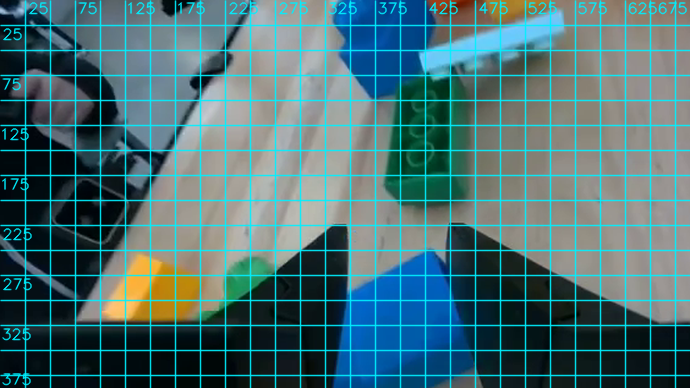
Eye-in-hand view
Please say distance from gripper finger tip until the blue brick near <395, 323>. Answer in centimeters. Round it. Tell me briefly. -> Looks like 4 centimetres.
